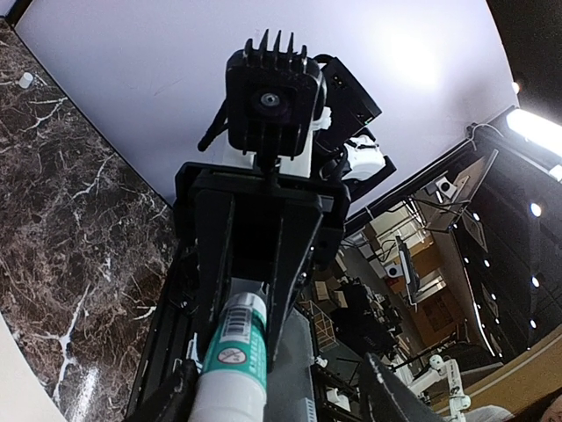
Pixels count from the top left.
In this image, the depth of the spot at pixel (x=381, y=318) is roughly 3.419 meters.
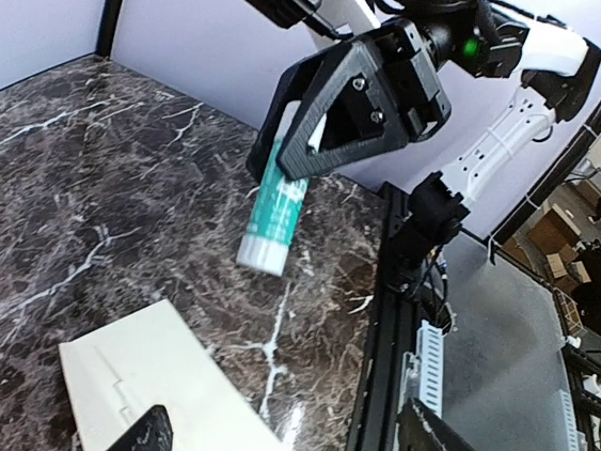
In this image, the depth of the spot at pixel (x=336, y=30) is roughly 0.210 meters.
